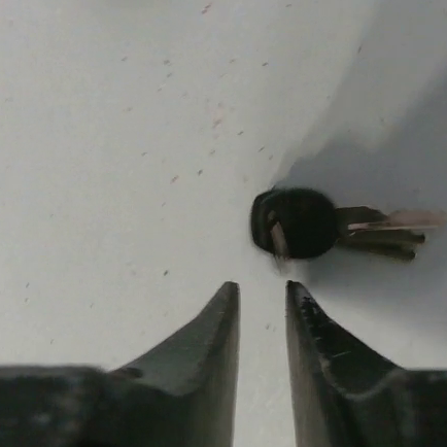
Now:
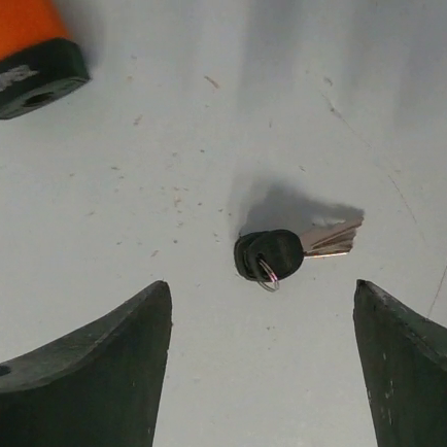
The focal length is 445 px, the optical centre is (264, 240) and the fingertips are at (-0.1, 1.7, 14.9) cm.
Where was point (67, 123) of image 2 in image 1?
out of view
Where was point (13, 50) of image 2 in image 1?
out of view
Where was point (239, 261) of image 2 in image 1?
[253, 220]
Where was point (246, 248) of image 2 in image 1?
[260, 204]
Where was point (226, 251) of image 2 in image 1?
[250, 204]
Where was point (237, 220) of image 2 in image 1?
[276, 169]
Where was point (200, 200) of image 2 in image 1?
[242, 128]
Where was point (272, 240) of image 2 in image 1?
[294, 201]
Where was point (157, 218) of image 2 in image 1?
[190, 137]
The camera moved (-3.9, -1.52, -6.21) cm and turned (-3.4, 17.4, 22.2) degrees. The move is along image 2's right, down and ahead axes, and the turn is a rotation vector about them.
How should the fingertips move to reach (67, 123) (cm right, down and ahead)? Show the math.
In image 1: out of view, so can't triangulate
Depth ≈ 19.9 cm
Right of the camera = (x - centre x) · depth / focal length = (67 - 264) · 19.9 / 445 = -8.8 cm
Down from the camera = (y - centre y) · depth / focal length = (123 - 240) · 19.9 / 445 = -5.2 cm
From the fingertips = (right, down, depth) - fingertips = (-8.8, -5.2, 19.9) - (-0.1, 1.7, 14.9) = (-8.7, -6.9, 5.0) cm
If I closed now, would that point be between the fingertips? no
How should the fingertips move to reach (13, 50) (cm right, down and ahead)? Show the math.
In image 1: out of view, so can't triangulate
Depth ≈ 16.9 cm
Right of the camera = (x - centre x) · depth / focal length = (13 - 264) · 16.9 / 445 = -9.5 cm
Down from the camera = (y - centre y) · depth / focal length = (50 - 240) · 16.9 / 445 = -7.2 cm
From the fingertips = (right, down, depth) - fingertips = (-9.5, -7.2, 16.9) - (-0.1, 1.7, 14.9) = (-9.4, -8.9, 2.0) cm
If I closed now, would that point be between the fingertips? no
